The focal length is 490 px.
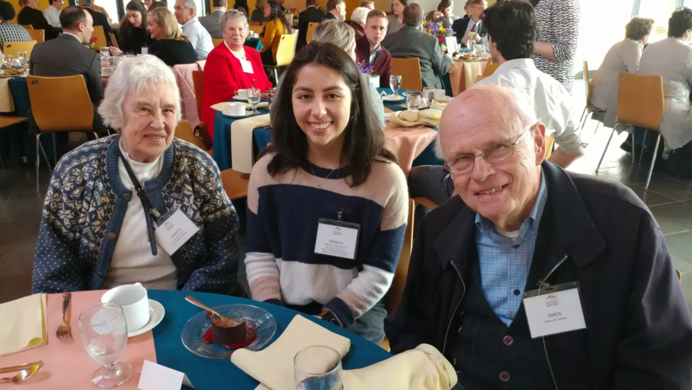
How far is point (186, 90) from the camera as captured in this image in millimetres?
4914

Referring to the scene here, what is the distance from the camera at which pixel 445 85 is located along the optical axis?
22.8 feet

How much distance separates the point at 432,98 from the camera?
12.3ft

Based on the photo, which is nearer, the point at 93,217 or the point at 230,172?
the point at 93,217

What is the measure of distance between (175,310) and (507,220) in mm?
903

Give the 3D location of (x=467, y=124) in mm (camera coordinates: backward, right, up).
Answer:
(-1194, 298, 174)

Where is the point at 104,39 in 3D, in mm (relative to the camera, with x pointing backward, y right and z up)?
(-8781, -4364, 2818)

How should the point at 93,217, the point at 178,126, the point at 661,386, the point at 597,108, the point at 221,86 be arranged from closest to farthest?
the point at 661,386, the point at 93,217, the point at 178,126, the point at 221,86, the point at 597,108

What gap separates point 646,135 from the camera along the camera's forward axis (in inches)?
207

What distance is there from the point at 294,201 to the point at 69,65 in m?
3.88

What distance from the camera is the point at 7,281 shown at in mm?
2945

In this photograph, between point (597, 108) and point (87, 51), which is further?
point (597, 108)

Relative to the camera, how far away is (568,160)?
3166 millimetres

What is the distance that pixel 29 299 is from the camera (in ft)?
4.11

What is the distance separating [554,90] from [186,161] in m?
2.06

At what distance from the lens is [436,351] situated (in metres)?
1.08

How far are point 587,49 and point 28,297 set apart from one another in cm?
1292

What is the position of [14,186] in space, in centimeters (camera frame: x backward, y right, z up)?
(-450, -307, 8)

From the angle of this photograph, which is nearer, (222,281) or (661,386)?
(661,386)

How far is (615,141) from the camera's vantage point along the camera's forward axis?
6.06m

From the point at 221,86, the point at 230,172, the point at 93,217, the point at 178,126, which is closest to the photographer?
the point at 93,217

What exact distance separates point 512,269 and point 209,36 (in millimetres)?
5873

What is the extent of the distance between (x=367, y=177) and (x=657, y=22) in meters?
12.4
